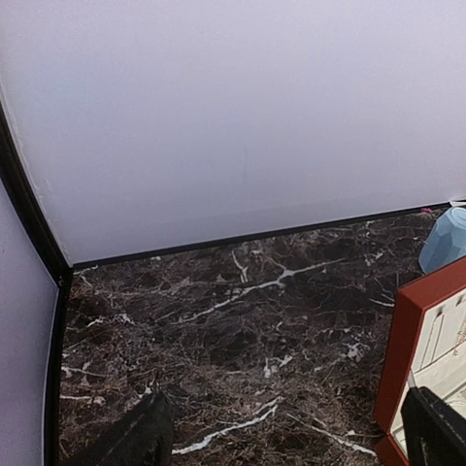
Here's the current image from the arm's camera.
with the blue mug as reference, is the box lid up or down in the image Down.
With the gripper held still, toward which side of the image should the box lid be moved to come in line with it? Left.
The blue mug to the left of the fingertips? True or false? False.
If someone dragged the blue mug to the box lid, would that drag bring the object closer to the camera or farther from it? Closer.
